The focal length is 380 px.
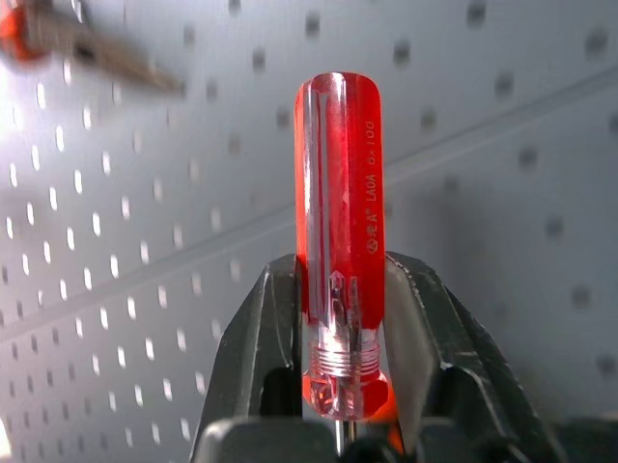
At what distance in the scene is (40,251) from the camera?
219mm

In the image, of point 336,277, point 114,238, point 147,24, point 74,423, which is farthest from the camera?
point 74,423

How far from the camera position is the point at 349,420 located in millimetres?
101

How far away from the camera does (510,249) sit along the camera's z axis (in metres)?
0.125

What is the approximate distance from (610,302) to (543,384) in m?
0.035

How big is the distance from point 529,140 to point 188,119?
13.3 centimetres

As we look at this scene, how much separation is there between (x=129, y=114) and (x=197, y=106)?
0.040 metres

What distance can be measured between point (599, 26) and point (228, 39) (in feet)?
0.416

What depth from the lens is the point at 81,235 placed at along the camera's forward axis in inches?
8.03

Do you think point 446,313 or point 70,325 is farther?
point 70,325

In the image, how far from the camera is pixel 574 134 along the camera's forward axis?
4.49 inches

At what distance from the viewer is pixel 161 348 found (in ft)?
0.620

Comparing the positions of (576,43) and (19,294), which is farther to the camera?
(19,294)

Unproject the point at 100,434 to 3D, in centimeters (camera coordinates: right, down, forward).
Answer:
(-11.7, 11.3, 21.4)

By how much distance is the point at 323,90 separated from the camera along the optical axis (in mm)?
100

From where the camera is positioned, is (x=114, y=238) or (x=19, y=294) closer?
(x=114, y=238)

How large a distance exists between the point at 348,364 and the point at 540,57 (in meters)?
0.109

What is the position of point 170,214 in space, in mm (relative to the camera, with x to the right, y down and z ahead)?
(-64, -10, 178)

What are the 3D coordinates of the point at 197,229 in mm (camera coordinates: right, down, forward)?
(-50, -3, 173)

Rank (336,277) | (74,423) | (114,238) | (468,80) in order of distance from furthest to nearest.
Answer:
(74,423) > (114,238) > (468,80) > (336,277)

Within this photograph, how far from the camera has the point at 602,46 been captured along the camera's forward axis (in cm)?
11.0

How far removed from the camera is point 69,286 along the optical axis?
0.213 m

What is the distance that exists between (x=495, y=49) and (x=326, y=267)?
90 millimetres
